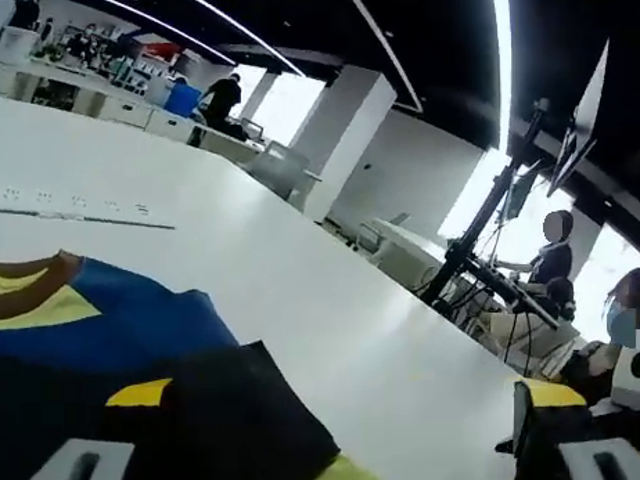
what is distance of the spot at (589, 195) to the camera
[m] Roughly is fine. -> About 3.09 meters
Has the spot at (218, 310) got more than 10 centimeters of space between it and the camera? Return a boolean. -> True
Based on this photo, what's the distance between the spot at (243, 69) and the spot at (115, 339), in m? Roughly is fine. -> About 7.42 meters
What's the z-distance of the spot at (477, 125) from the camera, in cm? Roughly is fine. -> About 390 centimeters
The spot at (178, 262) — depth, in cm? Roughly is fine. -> About 25 centimeters
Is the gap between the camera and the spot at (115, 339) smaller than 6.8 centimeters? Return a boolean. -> False
